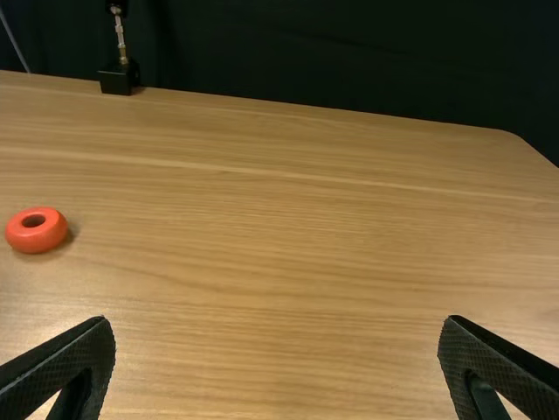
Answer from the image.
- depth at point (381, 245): 33.7 centimetres.
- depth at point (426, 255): 33.3 centimetres.
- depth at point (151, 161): 40.3 centimetres.
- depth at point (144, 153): 41.5 centimetres.
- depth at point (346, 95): 66.7 centimetres.
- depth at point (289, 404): 21.0 centimetres.
